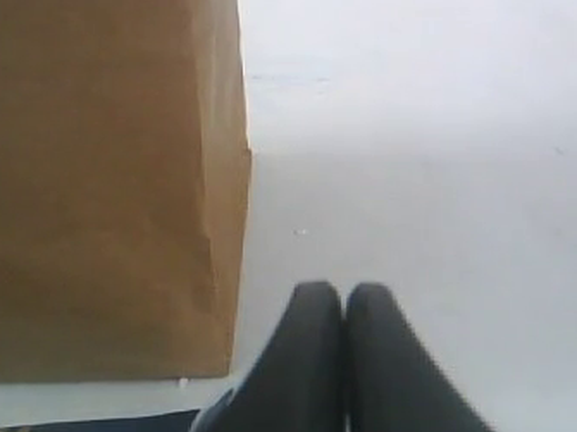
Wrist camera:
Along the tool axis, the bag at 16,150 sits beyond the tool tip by 150 millimetres.
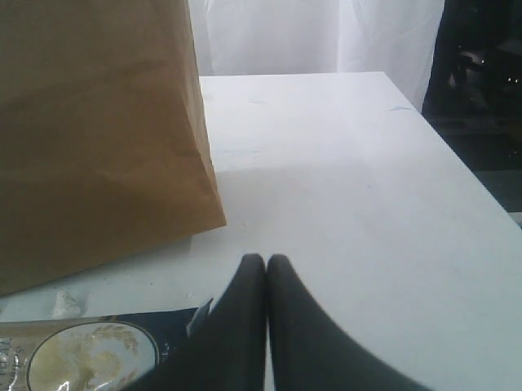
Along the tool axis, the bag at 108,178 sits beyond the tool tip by 158 millimetres.
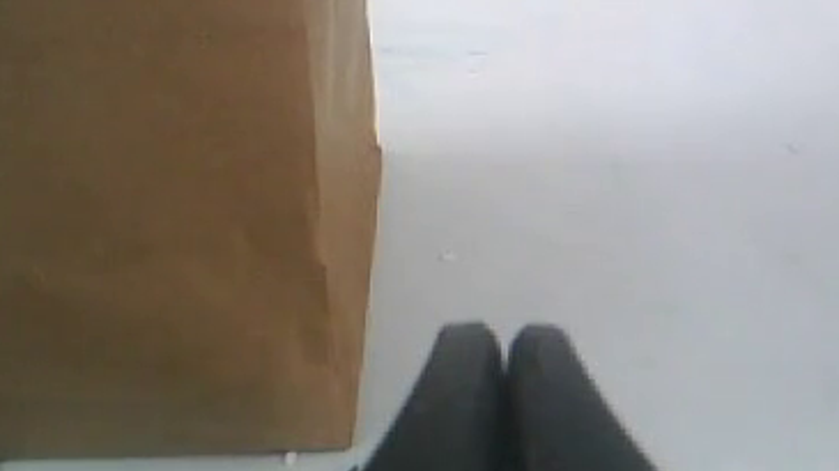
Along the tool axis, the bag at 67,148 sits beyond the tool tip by 151 millimetres.
